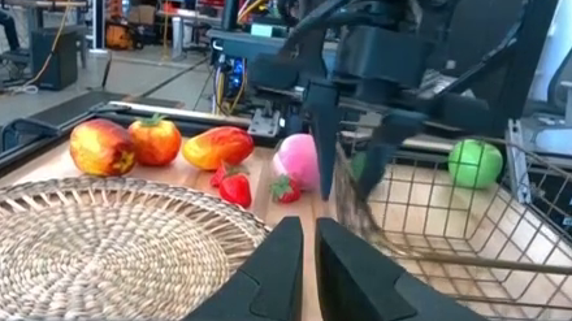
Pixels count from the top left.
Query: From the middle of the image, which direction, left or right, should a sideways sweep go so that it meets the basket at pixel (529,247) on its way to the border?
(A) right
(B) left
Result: A
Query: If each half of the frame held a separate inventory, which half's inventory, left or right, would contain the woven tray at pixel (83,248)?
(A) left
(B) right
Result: A
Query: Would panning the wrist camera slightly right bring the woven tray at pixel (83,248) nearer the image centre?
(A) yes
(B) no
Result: B
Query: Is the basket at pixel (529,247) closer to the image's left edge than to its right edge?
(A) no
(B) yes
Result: A
